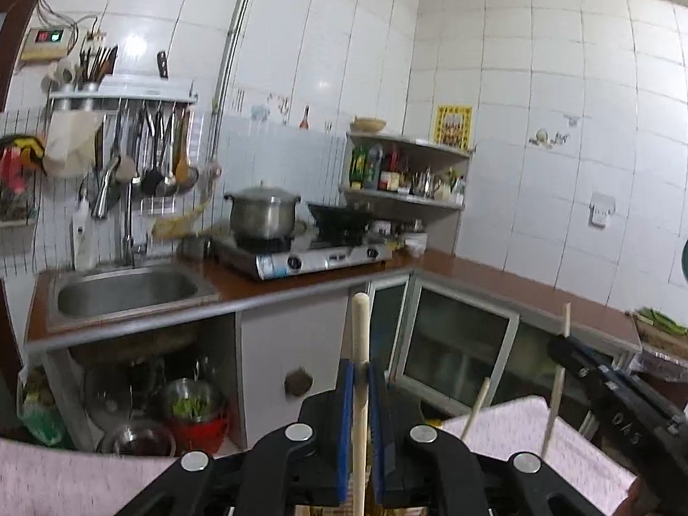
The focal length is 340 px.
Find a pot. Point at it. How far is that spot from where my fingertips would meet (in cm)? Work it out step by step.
Where the fingertips would meet: pixel (358, 374), depth ≈ 13.1 cm
Pot: pixel (262, 211), depth ≈ 109.4 cm
Forward = object depth - fingertip depth = 109.4 - 13.1 = 96.3 cm
Right of the fingertips ≈ -33.2 cm
Down from the fingertips ≈ -29.3 cm
Distance = √(forward² + right² + down²) = √(96.3² + (-33.2)² + (-29.3)²) = 106.0 cm
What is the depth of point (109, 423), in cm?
93.5
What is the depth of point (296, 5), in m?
1.20
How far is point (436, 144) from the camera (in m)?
1.68
